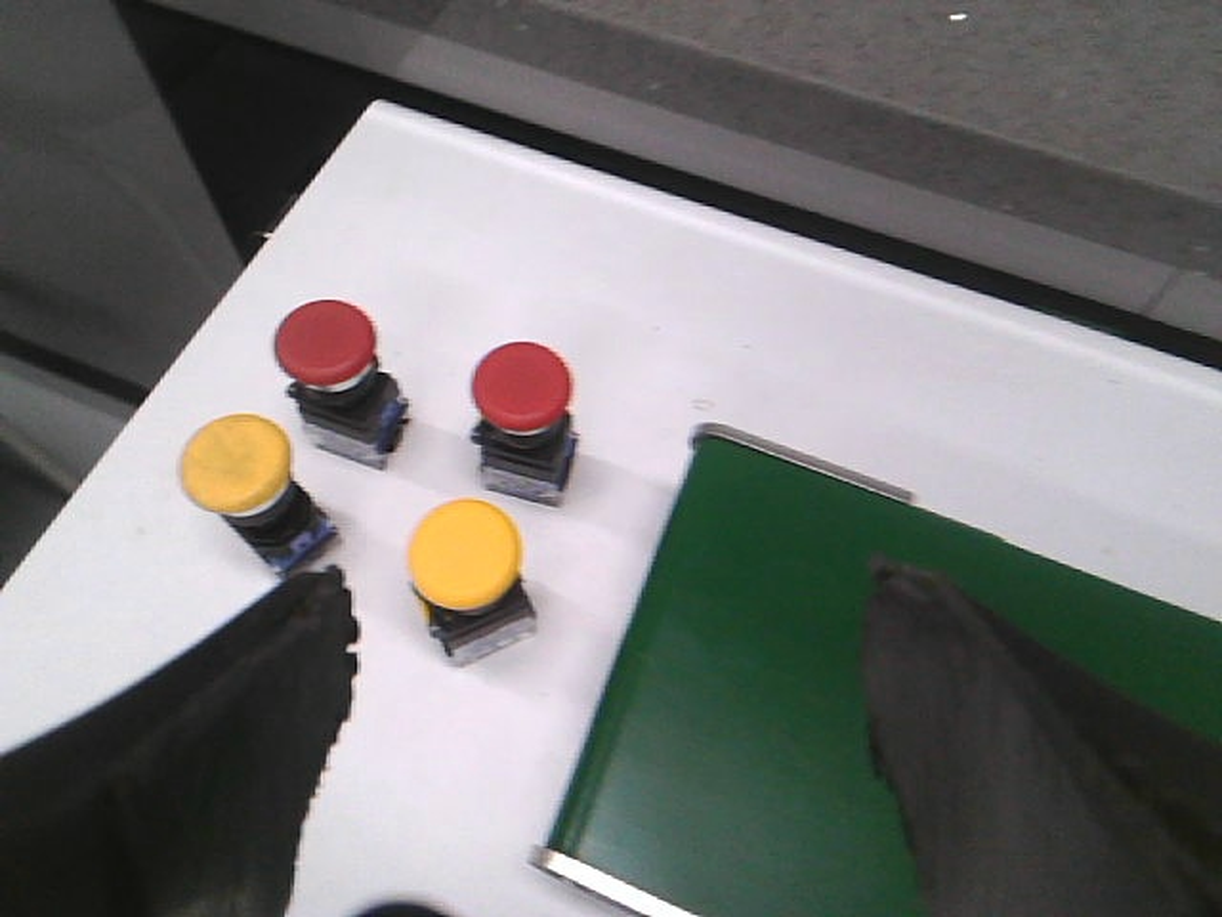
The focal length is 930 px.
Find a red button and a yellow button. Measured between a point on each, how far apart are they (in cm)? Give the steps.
Red button: at (524, 383), depth ≈ 34.6 cm
Yellow button: at (464, 553), depth ≈ 31.0 cm
Difference across the image ≈ 6.0 cm
Depth difference = 34.6 − 31.0 = 3.6 cm
Straight-line distance = √(difference across the image² + depth difference²) = √(6.0² + 3.6²) = 7.0 cm
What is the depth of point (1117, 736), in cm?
7.5
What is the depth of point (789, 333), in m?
0.453
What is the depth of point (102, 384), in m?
1.232
